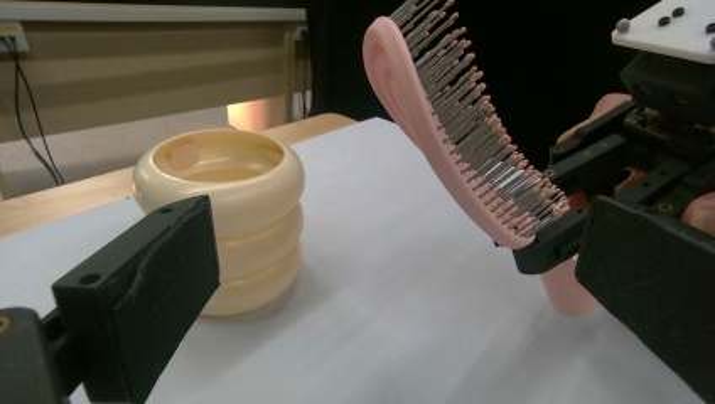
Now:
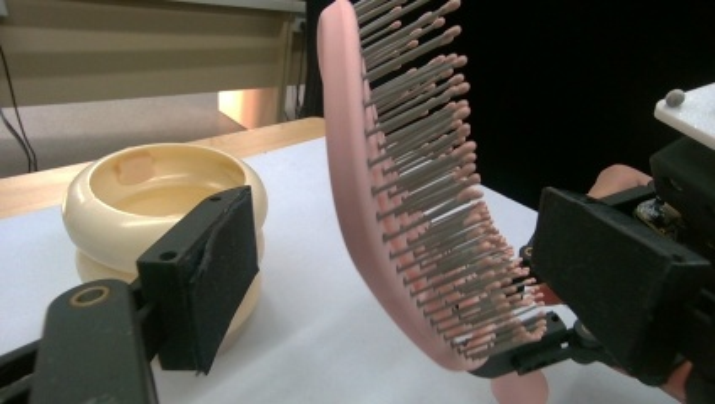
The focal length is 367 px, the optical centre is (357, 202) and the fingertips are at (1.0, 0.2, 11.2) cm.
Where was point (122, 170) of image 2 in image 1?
[172, 157]
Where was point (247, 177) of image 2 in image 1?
[285, 155]
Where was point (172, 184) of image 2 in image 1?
[216, 168]
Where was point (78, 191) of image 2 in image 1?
[142, 172]
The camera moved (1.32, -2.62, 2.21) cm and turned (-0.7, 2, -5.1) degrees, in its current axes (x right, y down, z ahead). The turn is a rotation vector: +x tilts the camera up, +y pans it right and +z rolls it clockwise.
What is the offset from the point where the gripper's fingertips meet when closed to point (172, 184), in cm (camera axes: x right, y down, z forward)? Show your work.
Same point in image 1: (216, 168)
Lens distortion: small
With the camera's turn undone = (216, 168) rotated by (0.7, -2, 5.1) degrees = (205, 150)
Disparity in y = 150 - 184 = -34 px
Pixels from centre = 150 - 202 = -52 px
Depth = (focal length × move down - pixels from centre × move ahead) / disparity = (367 × (-2.62) - (-52) × 2.21) / (-34) = (-961.54 - (-114.92)) / (-34) = -846.62 / (-34) = 24.9 cm
Right of the camera = (x - centre x) × depth / focal length = (172 - 357) × 24.9 / 367 = -12.6 cm
Down from the camera = (y - centre y) × depth / focal length = (184 - 202) × 24.9 / 367 = -1.2 cm
Offset = (right, down, depth) - fingertips = (-12.6, -1.2, 24.9) - (1.0, 0.2, 11.2) = (-13.6, -1.4, 13.7) cm
Between the fingers? no
